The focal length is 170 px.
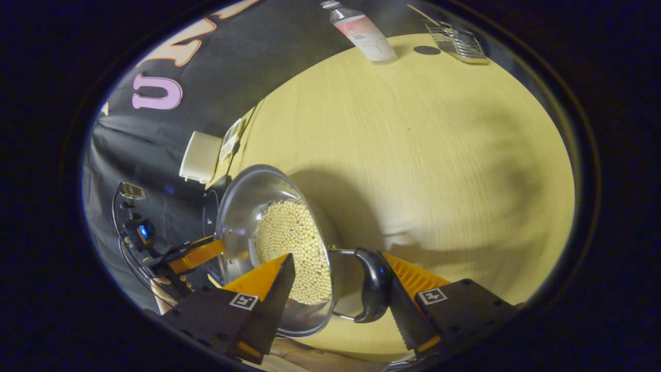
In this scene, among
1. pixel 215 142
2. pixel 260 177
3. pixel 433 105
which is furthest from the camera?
pixel 215 142

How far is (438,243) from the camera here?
0.131 metres

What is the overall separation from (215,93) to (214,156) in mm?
326

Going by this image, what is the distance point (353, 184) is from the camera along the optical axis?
20.3 centimetres

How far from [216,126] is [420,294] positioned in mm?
808

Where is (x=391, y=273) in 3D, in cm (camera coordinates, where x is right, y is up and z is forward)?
(4.4, -6.7, 10.0)

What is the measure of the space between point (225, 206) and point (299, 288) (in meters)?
0.207

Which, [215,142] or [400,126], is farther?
[215,142]

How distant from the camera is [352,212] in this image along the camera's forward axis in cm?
19.6

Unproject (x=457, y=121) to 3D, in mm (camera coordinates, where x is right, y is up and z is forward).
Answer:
(149, 92, 135)

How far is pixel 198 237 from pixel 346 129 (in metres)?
0.980

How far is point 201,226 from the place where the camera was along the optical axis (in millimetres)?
702

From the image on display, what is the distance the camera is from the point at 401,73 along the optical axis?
0.186m

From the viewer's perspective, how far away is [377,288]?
0.092 meters

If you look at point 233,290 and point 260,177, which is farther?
point 260,177

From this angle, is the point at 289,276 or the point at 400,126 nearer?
the point at 289,276

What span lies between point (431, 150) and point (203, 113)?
731 millimetres

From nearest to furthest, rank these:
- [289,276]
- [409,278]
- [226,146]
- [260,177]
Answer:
[409,278] < [289,276] < [260,177] < [226,146]

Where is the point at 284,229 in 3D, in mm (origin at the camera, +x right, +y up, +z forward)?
(-70, -67, 240)

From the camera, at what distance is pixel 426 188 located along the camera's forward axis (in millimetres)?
151

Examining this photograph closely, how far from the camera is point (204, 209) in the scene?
1.434 feet

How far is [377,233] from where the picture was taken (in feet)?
0.567

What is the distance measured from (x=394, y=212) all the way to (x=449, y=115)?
151 mm
